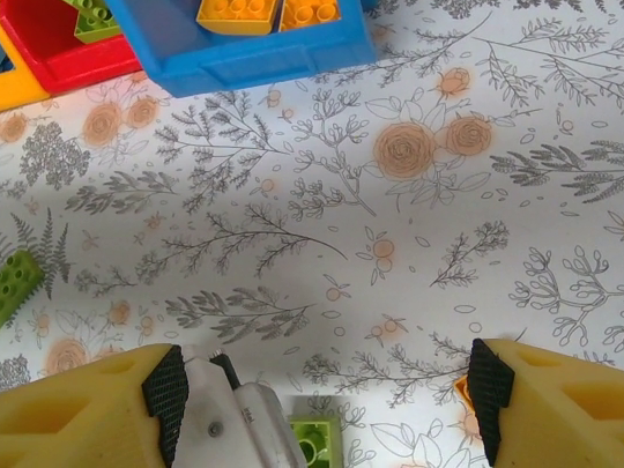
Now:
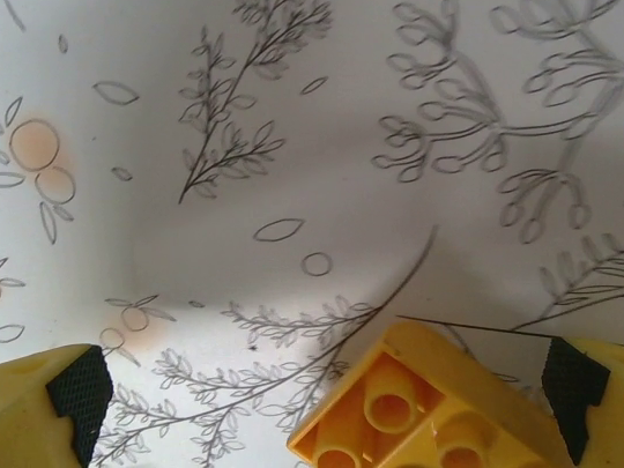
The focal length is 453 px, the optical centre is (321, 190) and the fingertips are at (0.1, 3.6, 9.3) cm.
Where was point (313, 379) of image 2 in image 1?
[457, 377]
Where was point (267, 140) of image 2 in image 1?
[472, 275]
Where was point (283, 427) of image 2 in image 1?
[436, 398]
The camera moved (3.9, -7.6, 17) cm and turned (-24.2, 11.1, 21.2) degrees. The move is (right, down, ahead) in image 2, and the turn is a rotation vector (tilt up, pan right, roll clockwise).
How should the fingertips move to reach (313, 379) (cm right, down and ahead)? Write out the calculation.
Same point in image 1: (457, 377)
Lens distortion: small
With the camera's turn undone = (457, 377) rotated by (24.2, -11.1, -21.2) degrees = (380, 137)
Parallax in y = 137 - 379 = -242 px
Pixels from centre = 137 - 190 = -53 px
Depth = (focal length × move down - pixels from centre × move ahead) / parallax = (453 × (-7.6) - (-53) × 17) / (-242) = (-3442.8 - (-901)) / (-242) = -2541.8 / (-242) = 10.5 cm
Right of the camera = (x - centre x) × depth / focal length = (313 - 321) × 10.5 / 453 = -0.2 cm
Down from the camera = (y - centre y) × depth / focal length = (379 - 190) × 10.5 / 453 = 4.4 cm
From the fingertips = (right, down, depth) - fingertips = (-0.2, 4.4, 10.5) - (0.1, 3.6, 9.3) = (-0.3, 0.8, 1.2) cm
Would the fingertips close on that exact spot? maybe
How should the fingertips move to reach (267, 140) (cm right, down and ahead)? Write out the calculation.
Same point in image 1: (472, 275)
Lens distortion: small
With the camera's turn undone = (472, 275) rotated by (24.2, -11.1, -21.2) degrees = (368, 41)
Parallax in x = 368 - 267 = 101 px
Pixels from centre = 368 - 321 = 47 px
Depth = (focal length × move right - pixels from centre × move ahead) / parallax = (453 × 3.9 - 47 × 17) / 101 = (1766.7 - 799) / 101 = 967.7 / 101 = 9.6 cm
Right of the camera = (x - centre x) × depth / focal length = (267 - 321) × 9.6 / 453 = -1.1 cm
Down from the camera = (y - centre y) × depth / focal length = (140 - 190) × 9.6 / 453 = -1.1 cm
From the fingertips = (right, down, depth) - fingertips = (-1.1, -1.1, 9.6) - (0.1, 3.6, 9.3) = (-1.2, -4.7, 0.3) cm
Would the fingertips close on that exact spot? no
